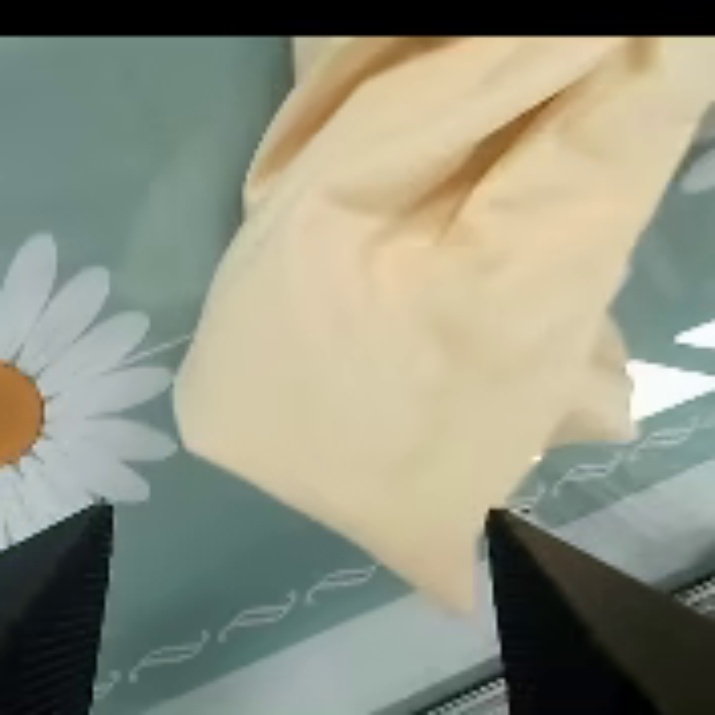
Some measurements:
- In this photo, does the spot at pixel 563,135 lie less than 70 centimeters from the point the shot was taken from? Return JSON.
- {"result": true}
- how far away is the spot at pixel 42,119 from the spot at pixel 506,300
Give it in cm. Return JSON.
- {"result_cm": 16.3}
- For this image, determine the depth of the spot at pixel 462,107. Give it in cm. Return JSON.
- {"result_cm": 30.7}
- I'm wondering how far the spot at pixel 256,296 is from the spot at pixel 143,434. Give it in cm. Return JSON.
- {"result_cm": 6.0}
- Camera-to-spot at pixel 256,296 range in cm? Return JSON.
- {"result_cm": 31.5}
